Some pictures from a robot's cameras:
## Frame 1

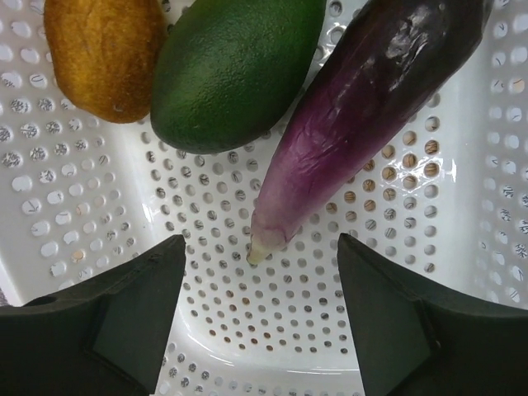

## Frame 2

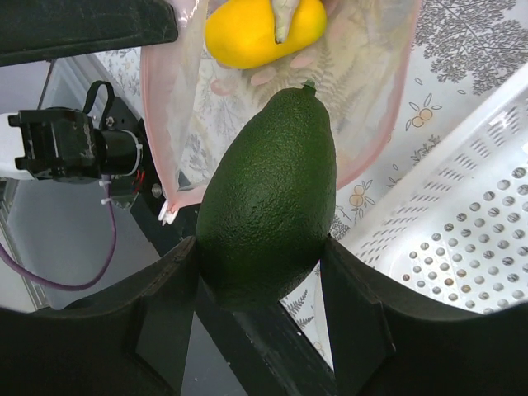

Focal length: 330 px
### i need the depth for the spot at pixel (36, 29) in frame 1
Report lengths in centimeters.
15.4 cm

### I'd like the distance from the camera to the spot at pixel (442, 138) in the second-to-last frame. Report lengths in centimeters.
16.2 cm

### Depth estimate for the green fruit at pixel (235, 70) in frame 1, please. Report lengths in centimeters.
11.9 cm

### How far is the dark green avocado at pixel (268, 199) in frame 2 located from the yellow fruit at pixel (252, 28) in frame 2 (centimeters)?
22.1 cm

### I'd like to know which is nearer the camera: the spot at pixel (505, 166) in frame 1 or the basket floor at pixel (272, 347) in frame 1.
the spot at pixel (505, 166) in frame 1

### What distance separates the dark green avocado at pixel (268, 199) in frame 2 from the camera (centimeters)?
11.5 cm

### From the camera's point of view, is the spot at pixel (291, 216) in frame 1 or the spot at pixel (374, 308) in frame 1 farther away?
the spot at pixel (291, 216) in frame 1

